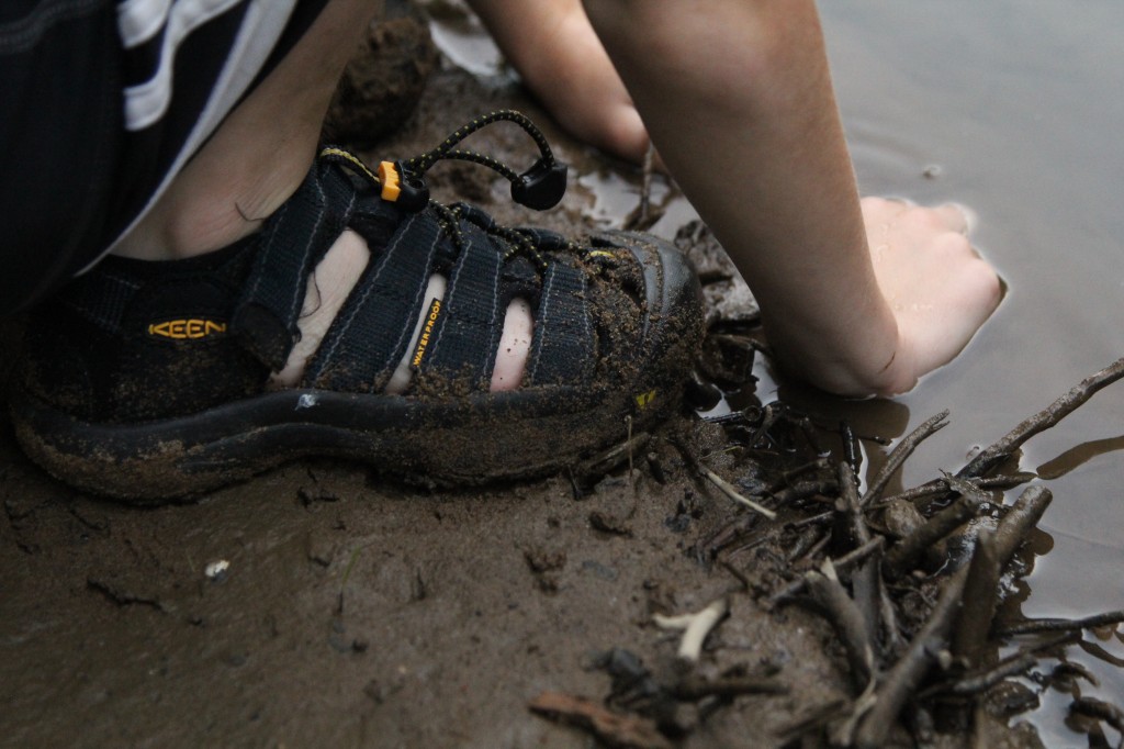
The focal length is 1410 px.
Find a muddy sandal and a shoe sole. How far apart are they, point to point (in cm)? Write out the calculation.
Muddy sandal: at (240, 309), depth ≈ 42.9 cm
Shoe sole: at (375, 423), depth ≈ 46.0 cm
Gap in the image plane ≈ 5.2 cm
Depth gap = 46.0 - 42.9 = 3.1 cm
Total distance = sqrt(gap in the image plane^2 + depth gap^2) = sqrt(5.2^2 + 3.1^2) = 6.1 cm
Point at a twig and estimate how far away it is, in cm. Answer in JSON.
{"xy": [862, 536], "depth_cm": 44.2}
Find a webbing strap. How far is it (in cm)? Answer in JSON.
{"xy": [291, 264], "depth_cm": 44.0}
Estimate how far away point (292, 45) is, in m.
0.411
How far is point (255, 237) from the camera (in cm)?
43.9
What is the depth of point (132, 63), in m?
0.383
